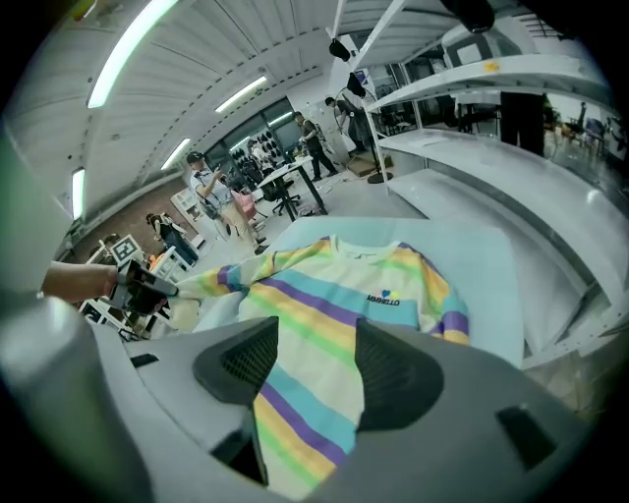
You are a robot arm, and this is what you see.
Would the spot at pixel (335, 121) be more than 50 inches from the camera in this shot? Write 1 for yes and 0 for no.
1
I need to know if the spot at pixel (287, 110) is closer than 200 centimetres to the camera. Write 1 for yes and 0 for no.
0
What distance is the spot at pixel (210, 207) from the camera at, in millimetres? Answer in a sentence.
The spot at pixel (210, 207) sits 1661 millimetres from the camera.
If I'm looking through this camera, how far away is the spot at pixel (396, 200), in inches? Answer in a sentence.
The spot at pixel (396, 200) lies at roughly 60.7 inches from the camera.
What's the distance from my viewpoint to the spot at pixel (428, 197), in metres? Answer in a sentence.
The spot at pixel (428, 197) is at a depth of 1.075 metres.
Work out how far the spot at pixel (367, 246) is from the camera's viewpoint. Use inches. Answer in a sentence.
From where the picture was taken, the spot at pixel (367, 246) is about 12.6 inches away.
